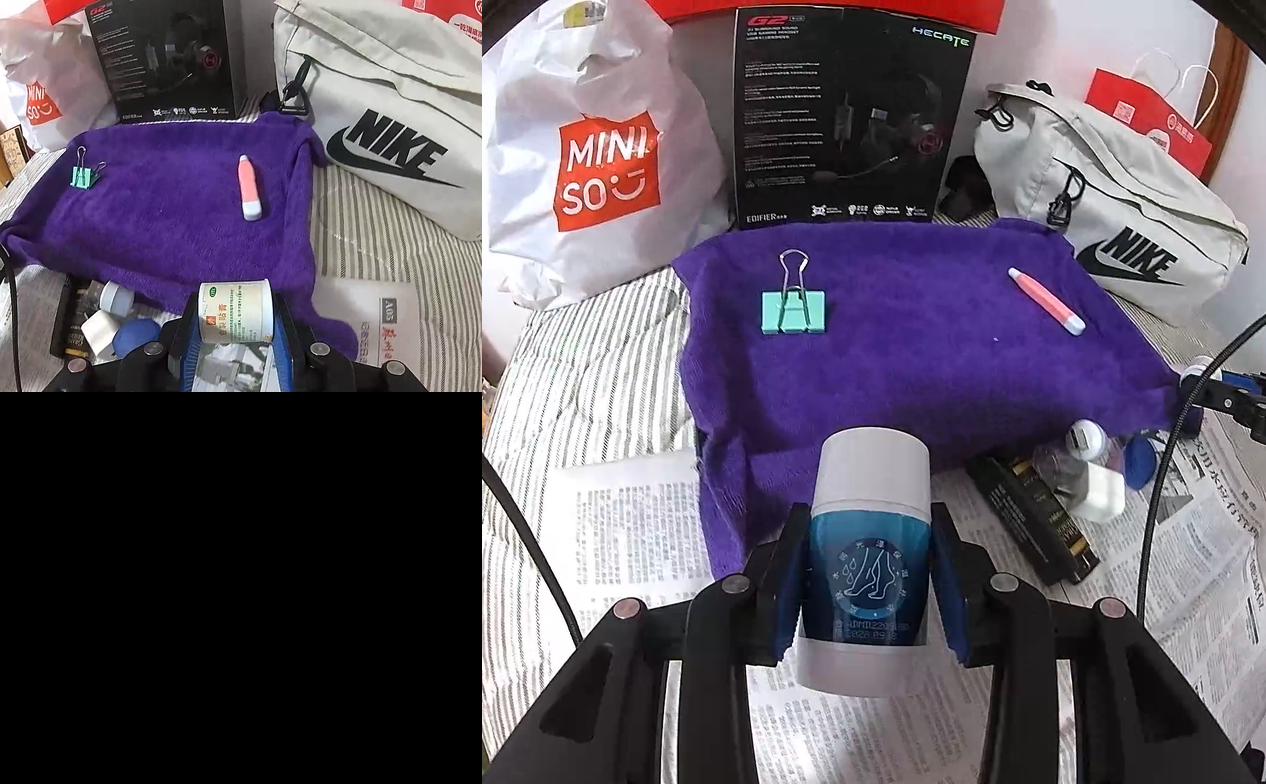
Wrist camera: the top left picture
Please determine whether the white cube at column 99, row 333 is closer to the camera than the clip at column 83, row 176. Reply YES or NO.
YES
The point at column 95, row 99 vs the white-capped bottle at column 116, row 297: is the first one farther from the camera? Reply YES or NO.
YES
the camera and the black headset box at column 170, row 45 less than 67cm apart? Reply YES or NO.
YES
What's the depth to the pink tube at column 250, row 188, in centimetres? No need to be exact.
Depth: 24cm.
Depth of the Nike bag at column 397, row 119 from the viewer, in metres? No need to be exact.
It's roughly 0.19m from the lens.
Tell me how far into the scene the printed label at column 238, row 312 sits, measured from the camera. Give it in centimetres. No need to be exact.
It's roughly 9cm from the lens.
